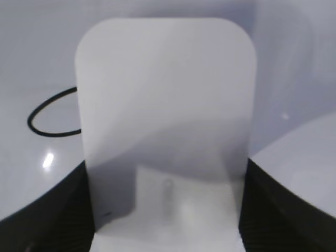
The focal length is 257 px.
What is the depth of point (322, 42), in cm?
11.7
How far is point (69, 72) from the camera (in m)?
0.11
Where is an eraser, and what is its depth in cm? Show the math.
Location: (165, 105)
Edge pixels: (82, 135), (249, 135)
Size in pixels = 249 − 82 = 167 px
Actual size ≈ 5.9 cm
Depth = focal length × actual size / size in pixels = 257 × 5.9 / 167 = 9.1 cm
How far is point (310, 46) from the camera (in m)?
0.12
